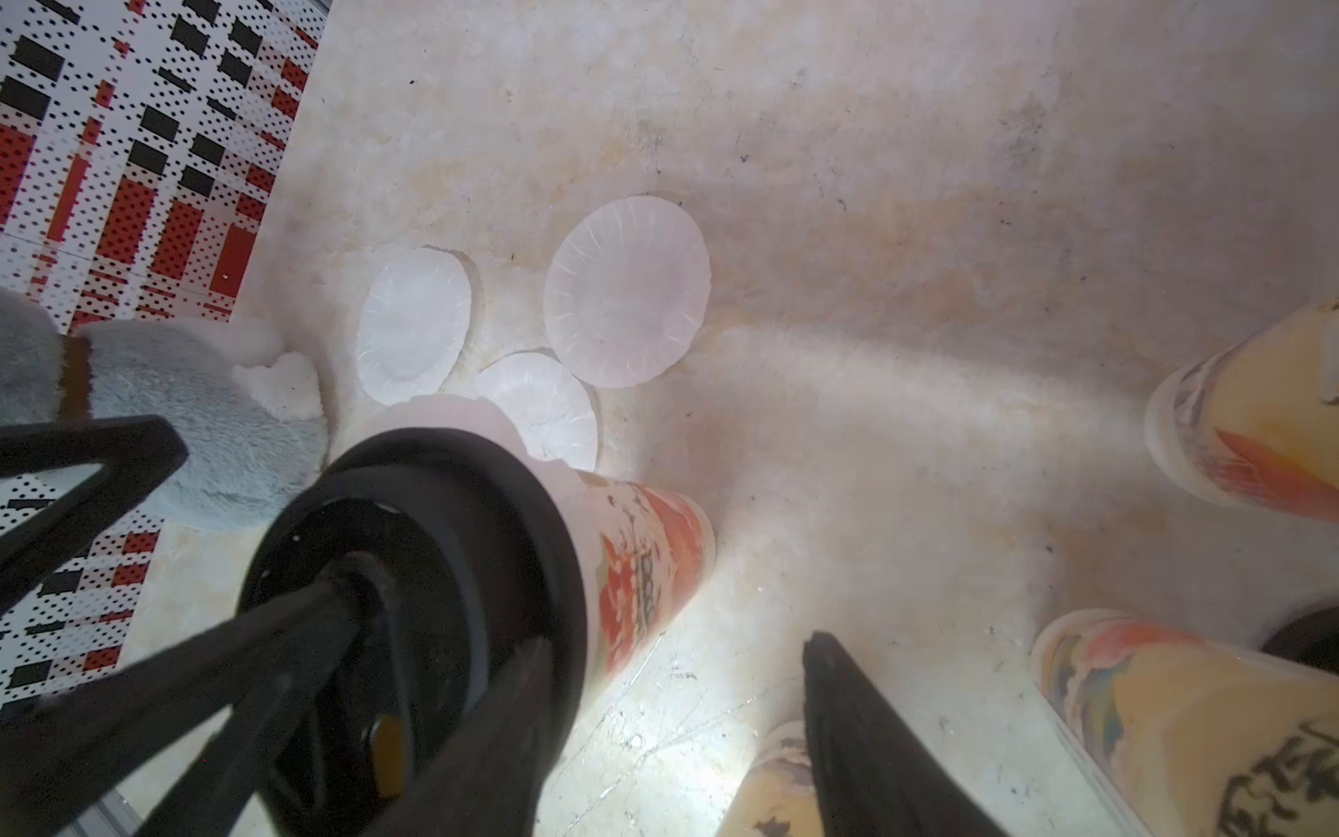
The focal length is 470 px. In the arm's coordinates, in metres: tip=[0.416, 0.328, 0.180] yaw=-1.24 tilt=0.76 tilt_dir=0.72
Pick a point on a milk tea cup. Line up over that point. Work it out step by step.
Milk tea cup: at (652, 565)
Where the gripper would land: (782, 586)
Offset right in the image ≈ -0.028 m
Offset up in the image ≈ 0.016 m
Image right, in the arm's axes = (cos(yaw), sin(yaw)) = (cos(-1.24), sin(-1.24)) = (0.325, -0.946)
Image up, in the arm's axes = (-sin(yaw), cos(yaw)) = (0.946, 0.325)
Move = offset right * image right + offset up * image up = -0.028 * (0.325, -0.946) + 0.016 * (0.946, 0.325) = (0.006, 0.032) m
Goal = tip + move = (0.416, 0.328) + (0.006, 0.032) = (0.422, 0.360) m
Distance to move = sqrt(0.006^2 + 0.032^2) = 0.033 m
Lined up already (within 0.02 m)? 0.033 >= 0.02, so no
